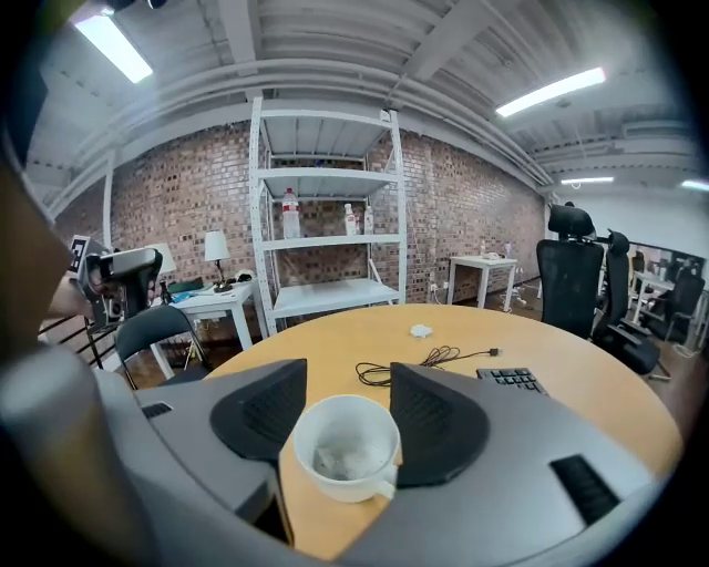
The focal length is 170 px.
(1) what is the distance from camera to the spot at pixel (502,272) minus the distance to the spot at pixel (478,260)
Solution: 0.74 m
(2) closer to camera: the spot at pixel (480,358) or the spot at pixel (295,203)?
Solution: The spot at pixel (480,358)
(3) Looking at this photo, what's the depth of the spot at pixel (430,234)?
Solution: 1.84 m
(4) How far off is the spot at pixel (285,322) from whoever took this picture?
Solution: 1.65 m
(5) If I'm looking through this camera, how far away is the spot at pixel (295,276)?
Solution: 1.55 m
